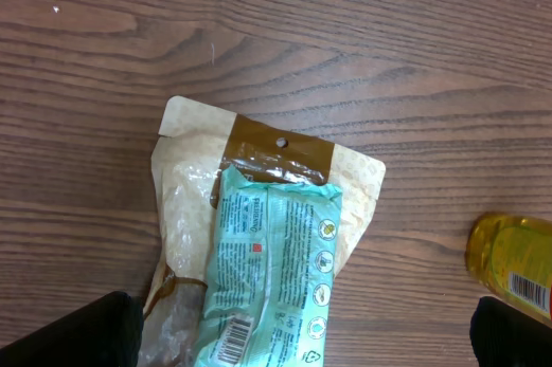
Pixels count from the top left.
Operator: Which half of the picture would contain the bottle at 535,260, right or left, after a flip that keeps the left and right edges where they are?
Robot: right
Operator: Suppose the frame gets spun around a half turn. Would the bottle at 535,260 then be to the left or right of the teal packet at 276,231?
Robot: left
